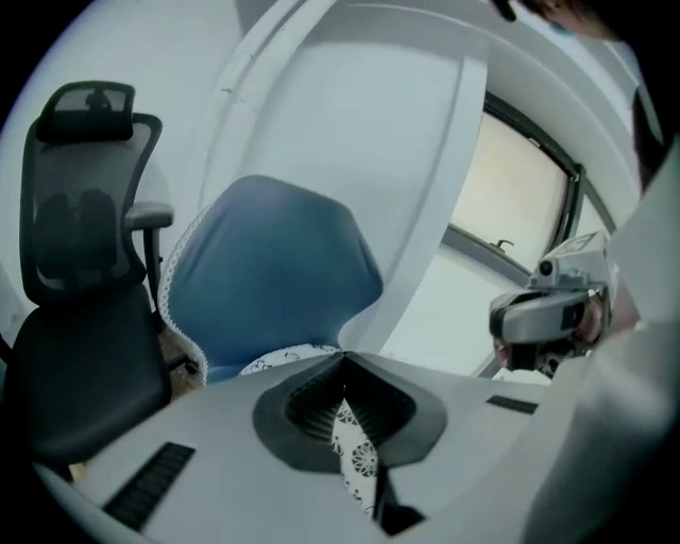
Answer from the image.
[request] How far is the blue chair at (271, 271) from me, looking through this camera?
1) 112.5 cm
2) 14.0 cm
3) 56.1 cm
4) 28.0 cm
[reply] 4
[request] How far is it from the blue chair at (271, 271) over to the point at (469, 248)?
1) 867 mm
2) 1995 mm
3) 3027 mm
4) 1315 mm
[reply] 1
